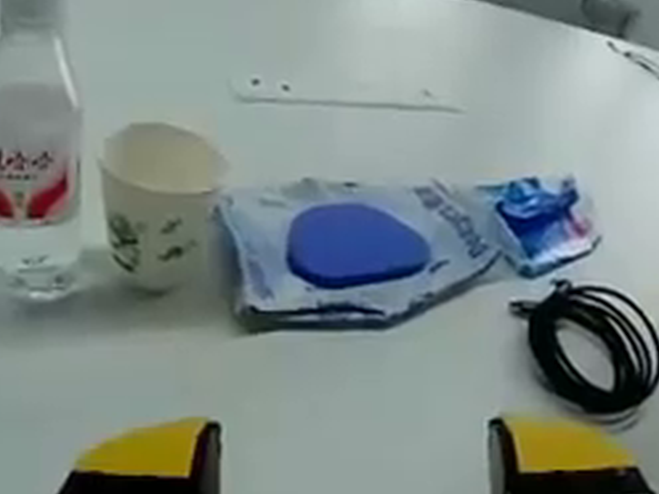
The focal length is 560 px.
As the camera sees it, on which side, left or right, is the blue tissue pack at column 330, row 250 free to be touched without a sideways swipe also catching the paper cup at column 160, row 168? Right.
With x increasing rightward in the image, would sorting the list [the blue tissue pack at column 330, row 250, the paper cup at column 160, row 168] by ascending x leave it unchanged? No.
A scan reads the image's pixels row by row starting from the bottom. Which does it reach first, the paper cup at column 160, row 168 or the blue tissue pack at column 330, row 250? The blue tissue pack.
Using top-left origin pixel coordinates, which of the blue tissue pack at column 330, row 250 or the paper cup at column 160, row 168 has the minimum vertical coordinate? The paper cup.
